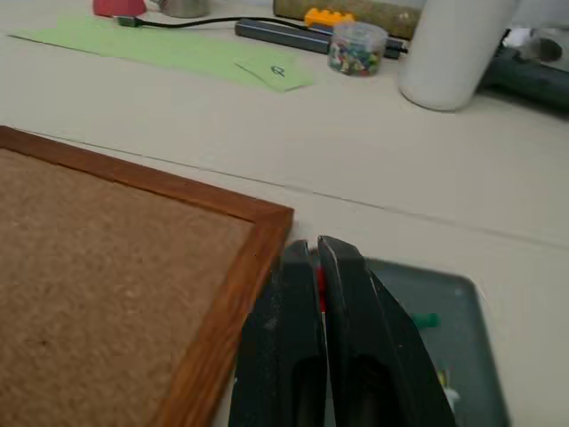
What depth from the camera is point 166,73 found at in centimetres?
37.0

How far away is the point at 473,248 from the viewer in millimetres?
235

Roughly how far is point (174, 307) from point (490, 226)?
0.228 metres

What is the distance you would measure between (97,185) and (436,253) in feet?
0.734

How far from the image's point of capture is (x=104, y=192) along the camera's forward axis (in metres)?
0.218

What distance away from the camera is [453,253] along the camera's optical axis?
229 mm

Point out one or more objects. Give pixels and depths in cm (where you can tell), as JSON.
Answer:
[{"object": "green pushpin", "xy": [428, 320], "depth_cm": 18.0}, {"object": "small flat dark grey tray", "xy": [449, 307], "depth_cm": 18.8}, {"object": "red pushpin", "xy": [320, 288]}]

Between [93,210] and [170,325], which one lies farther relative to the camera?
[93,210]

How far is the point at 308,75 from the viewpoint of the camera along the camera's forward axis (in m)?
0.410

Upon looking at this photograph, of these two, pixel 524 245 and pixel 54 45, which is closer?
pixel 524 245

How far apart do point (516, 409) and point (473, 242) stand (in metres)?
0.111

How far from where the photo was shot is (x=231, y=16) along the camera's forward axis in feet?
1.622

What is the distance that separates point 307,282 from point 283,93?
0.328 m

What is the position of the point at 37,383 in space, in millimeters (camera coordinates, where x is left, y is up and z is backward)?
(93, -66, -134)

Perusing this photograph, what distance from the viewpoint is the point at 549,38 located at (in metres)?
0.411

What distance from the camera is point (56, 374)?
13.8 cm

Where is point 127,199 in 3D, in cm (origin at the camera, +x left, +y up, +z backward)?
(9.2, 0.9, -21.5)

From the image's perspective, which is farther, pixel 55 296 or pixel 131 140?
pixel 131 140
